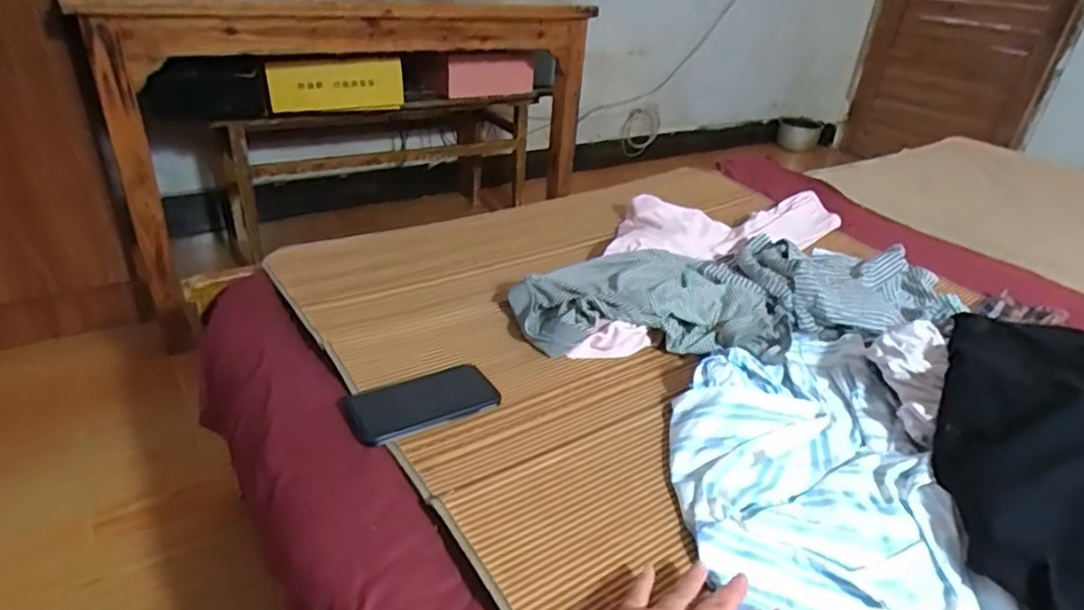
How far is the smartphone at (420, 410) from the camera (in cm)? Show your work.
Edges: (348, 424), (493, 384)
True size across the line of sight ≈ 17.1 cm
Size in pixels = √((493 - 348)² + (424 - 384)²) = 150 px
Focal length ≈ 610 px
Depth = focal length × true size / size in pixels = 610 × 17.1 / 150 = 69.5 cm
